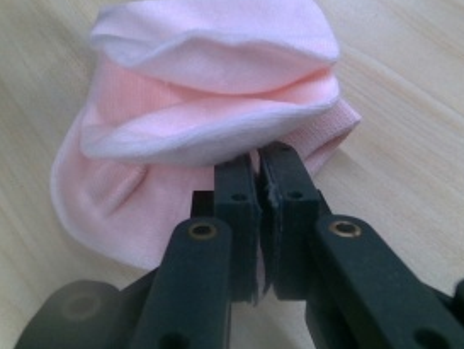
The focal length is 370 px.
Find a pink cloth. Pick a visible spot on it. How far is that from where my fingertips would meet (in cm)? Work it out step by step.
Where the fingertips would meet: pixel (249, 171), depth ~ 11.2 cm
Pink cloth: pixel (215, 84), depth ~ 9.4 cm
Ahead = object depth - fingertip depth = 9.4 - 11.2 = -1.8 cm
Right of the fingertips ~ -1.0 cm
Down from the fingertips ~ -2.3 cm
Total distance = sqrt(ahead**2 + right**2 + down**2) = sqrt((-1.8)**2 + (-1.0)**2 + (-2.3)**2) = 3.1 cm
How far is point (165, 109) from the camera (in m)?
0.099
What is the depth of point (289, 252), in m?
0.073
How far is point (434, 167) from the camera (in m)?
0.124
